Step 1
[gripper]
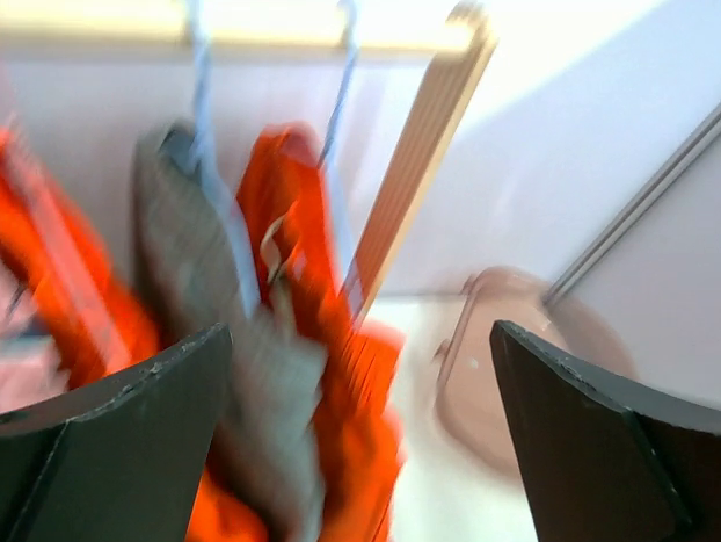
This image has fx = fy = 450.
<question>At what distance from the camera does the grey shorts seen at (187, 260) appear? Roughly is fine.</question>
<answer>336 mm</answer>
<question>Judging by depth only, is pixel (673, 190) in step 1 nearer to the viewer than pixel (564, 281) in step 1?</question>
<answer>yes</answer>
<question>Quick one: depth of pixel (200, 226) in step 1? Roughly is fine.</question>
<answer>334 mm</answer>
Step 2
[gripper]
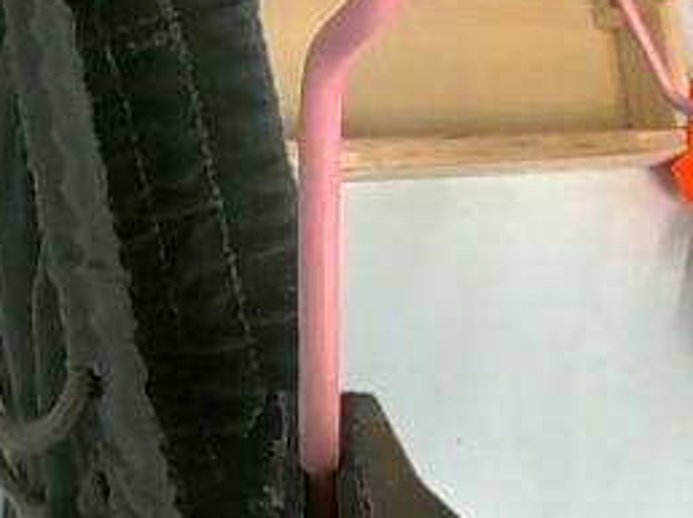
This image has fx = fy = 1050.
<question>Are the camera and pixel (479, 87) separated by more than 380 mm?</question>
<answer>yes</answer>
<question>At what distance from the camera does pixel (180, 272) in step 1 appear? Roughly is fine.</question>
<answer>339 mm</answer>
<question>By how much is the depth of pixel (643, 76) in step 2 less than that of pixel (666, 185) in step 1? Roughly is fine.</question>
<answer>135 mm</answer>
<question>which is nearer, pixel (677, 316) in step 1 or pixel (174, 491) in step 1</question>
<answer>pixel (174, 491) in step 1</answer>
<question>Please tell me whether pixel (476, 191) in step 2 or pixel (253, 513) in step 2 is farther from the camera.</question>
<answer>pixel (476, 191) in step 2</answer>
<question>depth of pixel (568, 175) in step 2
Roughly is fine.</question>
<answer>704 mm</answer>
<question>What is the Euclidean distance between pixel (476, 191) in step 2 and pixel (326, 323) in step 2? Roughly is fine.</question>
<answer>557 mm</answer>
